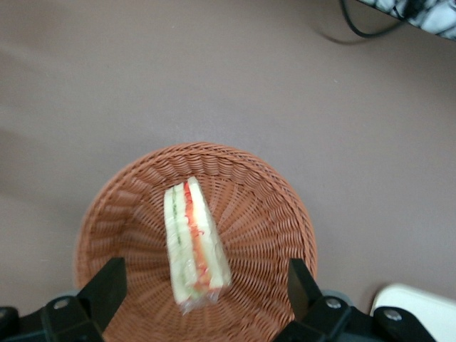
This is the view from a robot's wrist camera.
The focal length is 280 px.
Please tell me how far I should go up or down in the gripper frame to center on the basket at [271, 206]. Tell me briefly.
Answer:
Move 1 inch down.
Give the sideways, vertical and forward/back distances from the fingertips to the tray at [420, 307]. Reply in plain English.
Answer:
12 inches to the right, 7 inches down and 9 inches forward, relative to the hand.
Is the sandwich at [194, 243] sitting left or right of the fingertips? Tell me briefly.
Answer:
left
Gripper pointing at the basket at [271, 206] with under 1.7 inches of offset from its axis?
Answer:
No
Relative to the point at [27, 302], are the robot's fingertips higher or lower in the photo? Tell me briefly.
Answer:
The robot's fingertips are higher in the photo.
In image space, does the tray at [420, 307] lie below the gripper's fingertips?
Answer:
Yes.
